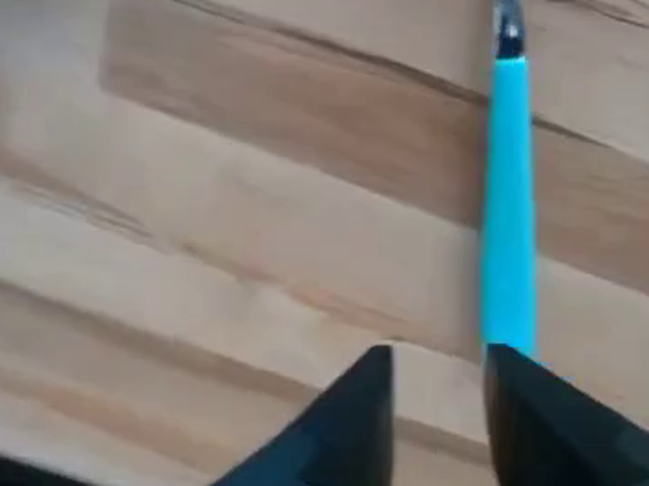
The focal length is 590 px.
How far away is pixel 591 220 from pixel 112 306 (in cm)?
18.9

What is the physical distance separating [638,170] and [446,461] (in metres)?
0.144

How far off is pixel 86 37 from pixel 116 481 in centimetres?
19.7

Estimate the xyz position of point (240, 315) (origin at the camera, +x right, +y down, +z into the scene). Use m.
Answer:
(-0.033, 0.029, 0.242)

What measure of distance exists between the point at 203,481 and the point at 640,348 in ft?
0.657

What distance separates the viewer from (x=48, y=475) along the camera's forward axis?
0.292 m

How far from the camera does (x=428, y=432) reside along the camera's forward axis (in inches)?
9.71

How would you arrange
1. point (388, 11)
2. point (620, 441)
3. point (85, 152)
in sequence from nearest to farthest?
point (620, 441) < point (388, 11) < point (85, 152)

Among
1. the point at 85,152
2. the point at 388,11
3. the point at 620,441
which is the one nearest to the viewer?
the point at 620,441

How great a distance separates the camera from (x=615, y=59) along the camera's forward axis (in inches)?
7.20

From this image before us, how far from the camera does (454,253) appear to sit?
0.215 m

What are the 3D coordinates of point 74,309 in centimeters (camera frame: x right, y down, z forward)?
(-10.2, 2.8, 25.4)

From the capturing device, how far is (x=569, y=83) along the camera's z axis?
0.188m

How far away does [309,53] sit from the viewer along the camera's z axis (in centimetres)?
20.2

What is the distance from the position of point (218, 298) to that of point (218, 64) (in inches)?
3.49

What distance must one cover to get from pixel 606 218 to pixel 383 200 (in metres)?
0.079

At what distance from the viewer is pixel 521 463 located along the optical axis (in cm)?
8.0

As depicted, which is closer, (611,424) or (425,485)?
(611,424)

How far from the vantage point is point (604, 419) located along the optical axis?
0.072 meters

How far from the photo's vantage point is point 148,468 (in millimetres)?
279

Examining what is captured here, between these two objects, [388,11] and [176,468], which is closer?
[388,11]

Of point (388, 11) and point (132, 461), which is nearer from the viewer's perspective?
point (388, 11)

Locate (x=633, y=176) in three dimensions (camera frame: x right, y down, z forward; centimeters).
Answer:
(10.5, -2.3, 19.3)
